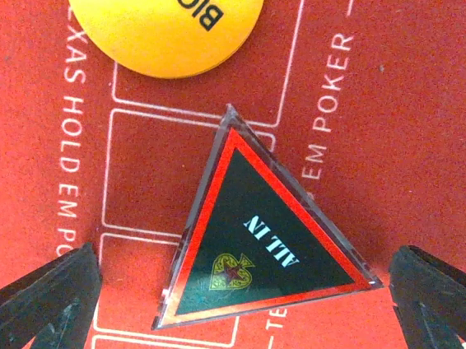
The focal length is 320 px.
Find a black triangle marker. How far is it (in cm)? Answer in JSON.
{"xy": [259, 248], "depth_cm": 8.8}
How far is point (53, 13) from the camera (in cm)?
8.1
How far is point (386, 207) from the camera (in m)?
0.096
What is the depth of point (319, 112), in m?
0.089
